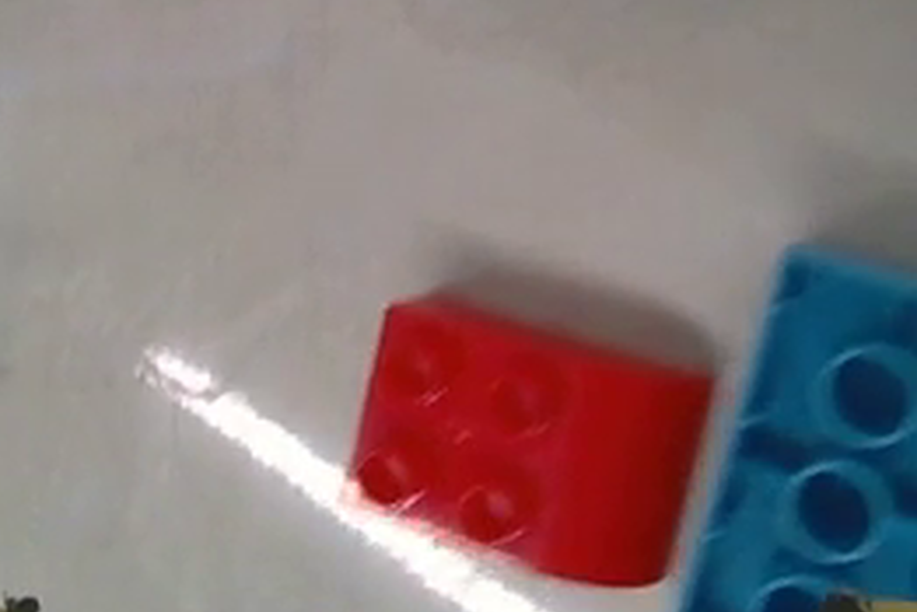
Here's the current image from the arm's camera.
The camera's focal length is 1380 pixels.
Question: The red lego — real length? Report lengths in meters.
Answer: 0.048 m

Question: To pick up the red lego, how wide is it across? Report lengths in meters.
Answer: 0.032 m

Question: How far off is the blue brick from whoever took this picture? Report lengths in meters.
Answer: 0.178 m

